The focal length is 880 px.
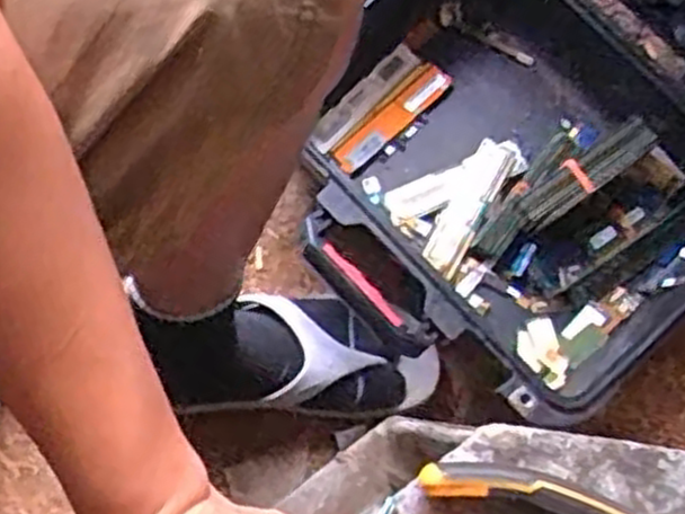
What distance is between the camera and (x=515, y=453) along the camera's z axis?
39.0 centimetres

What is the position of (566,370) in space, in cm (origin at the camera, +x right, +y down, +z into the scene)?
(18.9, 9.6, 75.5)

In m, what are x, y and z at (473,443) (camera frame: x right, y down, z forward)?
(0.058, 0.082, 0.390)

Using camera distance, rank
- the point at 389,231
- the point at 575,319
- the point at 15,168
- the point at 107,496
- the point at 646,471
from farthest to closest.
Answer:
the point at 575,319
the point at 389,231
the point at 646,471
the point at 107,496
the point at 15,168

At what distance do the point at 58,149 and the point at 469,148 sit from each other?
53.3 centimetres

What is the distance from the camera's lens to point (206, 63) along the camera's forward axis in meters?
0.346

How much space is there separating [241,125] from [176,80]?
36 mm

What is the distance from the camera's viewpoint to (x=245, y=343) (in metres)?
0.716

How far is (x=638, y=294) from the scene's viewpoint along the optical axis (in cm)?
77.3

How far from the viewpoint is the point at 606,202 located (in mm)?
773

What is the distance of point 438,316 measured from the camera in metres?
0.696

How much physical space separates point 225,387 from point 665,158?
0.418 metres

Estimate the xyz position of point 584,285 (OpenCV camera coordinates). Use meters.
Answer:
(0.207, 0.025, 0.766)

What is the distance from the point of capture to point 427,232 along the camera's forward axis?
0.784 metres

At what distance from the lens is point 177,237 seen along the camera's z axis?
16.67 inches

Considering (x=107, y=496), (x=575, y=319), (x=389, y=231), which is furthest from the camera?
(x=575, y=319)

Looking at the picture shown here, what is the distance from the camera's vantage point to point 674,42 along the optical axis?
2.365 ft

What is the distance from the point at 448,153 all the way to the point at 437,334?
0.621ft

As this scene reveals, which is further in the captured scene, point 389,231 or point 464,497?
point 389,231

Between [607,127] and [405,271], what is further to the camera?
[607,127]

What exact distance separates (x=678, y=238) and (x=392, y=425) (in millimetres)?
299

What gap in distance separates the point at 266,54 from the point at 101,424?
0.515ft

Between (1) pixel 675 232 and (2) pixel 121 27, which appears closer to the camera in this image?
(2) pixel 121 27
